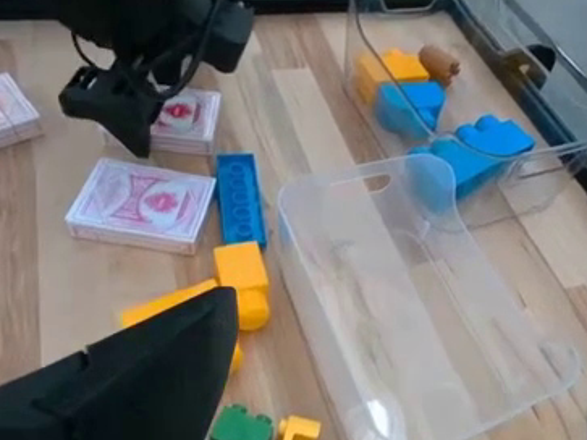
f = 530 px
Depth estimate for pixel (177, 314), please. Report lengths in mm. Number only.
95
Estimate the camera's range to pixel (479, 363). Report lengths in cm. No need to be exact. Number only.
38
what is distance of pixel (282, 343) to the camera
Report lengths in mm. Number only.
380
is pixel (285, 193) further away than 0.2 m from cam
yes
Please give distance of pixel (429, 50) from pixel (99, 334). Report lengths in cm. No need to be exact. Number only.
43
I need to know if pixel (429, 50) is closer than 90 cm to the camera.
yes
